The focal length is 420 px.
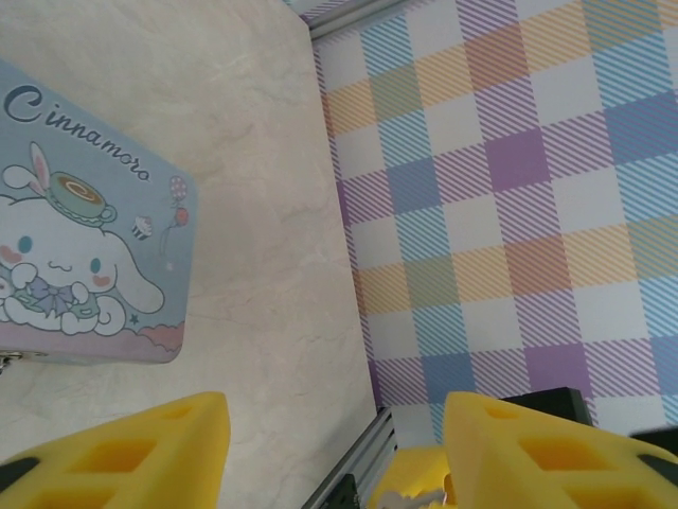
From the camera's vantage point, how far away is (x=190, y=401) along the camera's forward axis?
8.4 cm

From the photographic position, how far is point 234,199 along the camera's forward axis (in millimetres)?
461

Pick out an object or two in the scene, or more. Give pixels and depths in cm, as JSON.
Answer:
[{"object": "tin", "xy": [74, 265], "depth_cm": 20.8}]

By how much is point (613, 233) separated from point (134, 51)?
0.679 metres

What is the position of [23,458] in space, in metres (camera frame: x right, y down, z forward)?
(-0.047, 0.031, 0.063)

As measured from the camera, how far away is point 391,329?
30.76 inches

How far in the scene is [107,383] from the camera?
291mm

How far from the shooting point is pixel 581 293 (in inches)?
25.70

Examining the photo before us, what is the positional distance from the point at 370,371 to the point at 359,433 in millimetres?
160

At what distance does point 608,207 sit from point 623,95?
0.547 ft

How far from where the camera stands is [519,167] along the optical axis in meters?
0.681

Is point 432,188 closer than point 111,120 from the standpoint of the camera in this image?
No

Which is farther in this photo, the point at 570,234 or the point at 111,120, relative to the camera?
the point at 570,234

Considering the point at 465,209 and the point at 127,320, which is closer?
the point at 127,320

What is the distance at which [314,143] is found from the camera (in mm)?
682

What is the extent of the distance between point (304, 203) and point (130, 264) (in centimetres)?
39.5

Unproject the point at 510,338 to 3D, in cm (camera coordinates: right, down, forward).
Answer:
(29.9, 14.0, 69.8)

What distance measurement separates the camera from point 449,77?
0.720m
